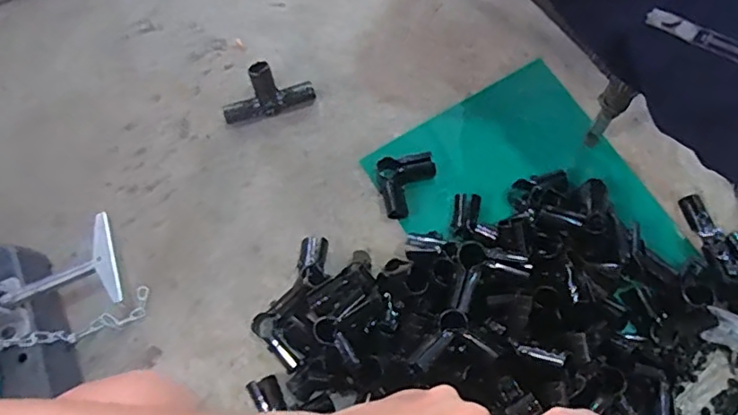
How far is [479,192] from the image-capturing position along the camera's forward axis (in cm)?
79.2

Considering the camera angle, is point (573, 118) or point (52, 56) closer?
point (573, 118)

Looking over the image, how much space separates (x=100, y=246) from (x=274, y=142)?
10.50 inches

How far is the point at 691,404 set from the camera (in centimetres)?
68.9

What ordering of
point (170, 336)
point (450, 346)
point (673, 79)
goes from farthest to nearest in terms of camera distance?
point (170, 336), point (450, 346), point (673, 79)

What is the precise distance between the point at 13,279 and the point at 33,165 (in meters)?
0.190

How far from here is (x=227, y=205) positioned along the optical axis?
2.684 ft

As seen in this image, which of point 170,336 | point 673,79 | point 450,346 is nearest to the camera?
point 673,79

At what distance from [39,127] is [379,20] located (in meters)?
0.510

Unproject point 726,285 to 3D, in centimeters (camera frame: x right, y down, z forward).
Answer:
(45.0, 9.8, 70.1)

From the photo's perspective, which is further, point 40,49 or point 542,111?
point 40,49

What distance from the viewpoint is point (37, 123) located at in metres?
0.873

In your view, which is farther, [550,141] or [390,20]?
[390,20]

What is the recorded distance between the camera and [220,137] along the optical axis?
2.823 feet

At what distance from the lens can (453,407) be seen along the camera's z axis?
30.0 cm

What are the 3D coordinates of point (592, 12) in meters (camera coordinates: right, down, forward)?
(0.233, -0.202, 0.594)

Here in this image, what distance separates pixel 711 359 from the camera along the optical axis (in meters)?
0.707

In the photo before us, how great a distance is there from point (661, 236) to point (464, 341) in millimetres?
324

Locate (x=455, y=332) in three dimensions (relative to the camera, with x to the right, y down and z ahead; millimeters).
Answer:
(95, 135, 628)

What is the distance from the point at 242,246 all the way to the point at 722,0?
2.016ft

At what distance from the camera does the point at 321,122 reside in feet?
2.809

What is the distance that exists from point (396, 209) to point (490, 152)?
0.507 feet

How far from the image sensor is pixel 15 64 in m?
0.922
